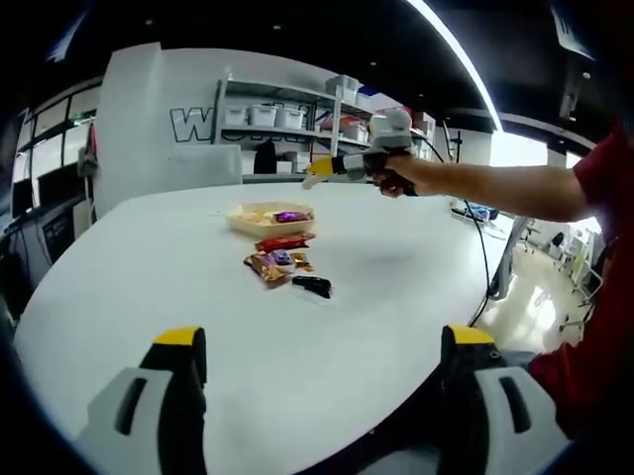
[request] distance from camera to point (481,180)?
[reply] 25.1 cm
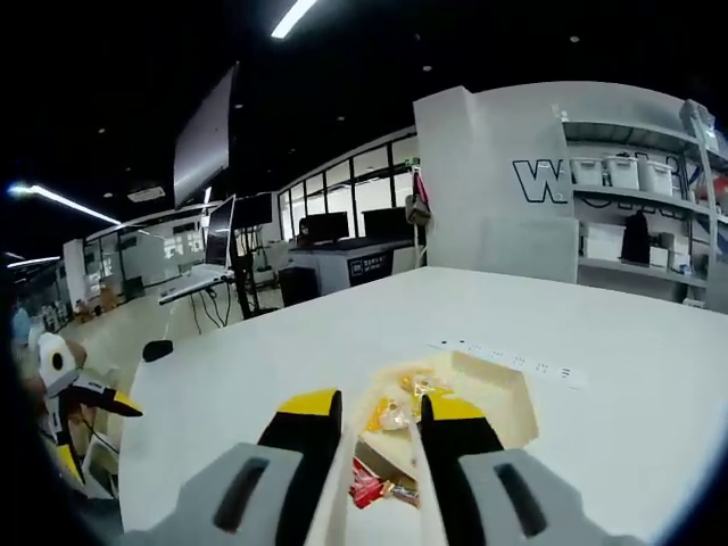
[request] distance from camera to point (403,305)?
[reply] 64.1 cm
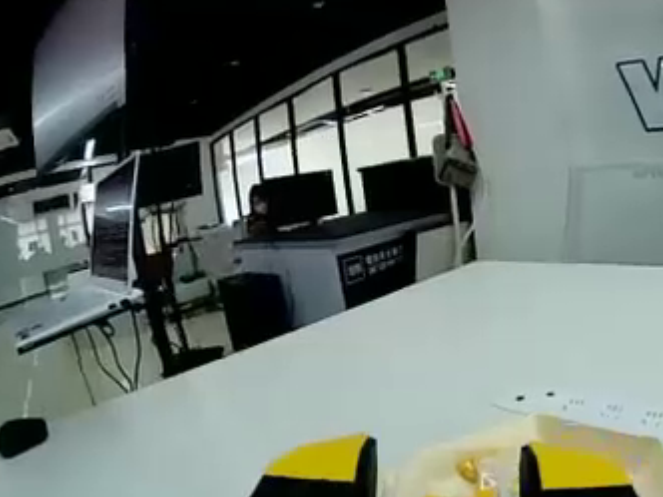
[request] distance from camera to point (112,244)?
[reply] 75.3 cm
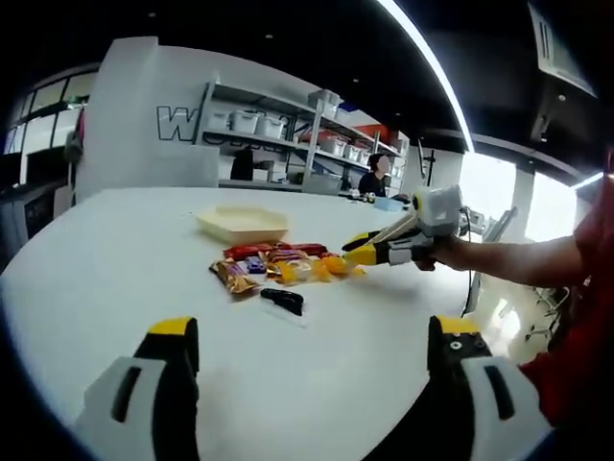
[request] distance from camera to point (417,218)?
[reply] 27.2 cm
